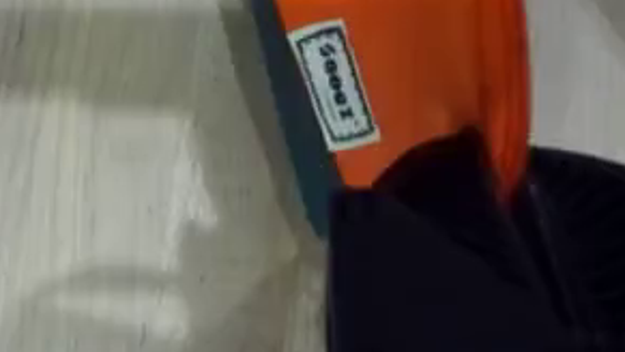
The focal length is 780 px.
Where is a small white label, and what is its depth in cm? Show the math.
Position in the image: (336, 89)
Edge pixels: (314, 25), (355, 147)
Size in the image = sqrt((355 - 314)**2 + (147 - 25)**2) = 129 px
True size ~ 3.4 cm
Distance = focal length * true size / size in the image = 780 * 3.4 / 129 = 20.6 cm
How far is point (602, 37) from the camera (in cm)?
29.4
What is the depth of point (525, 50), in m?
0.184
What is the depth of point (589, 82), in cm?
29.3
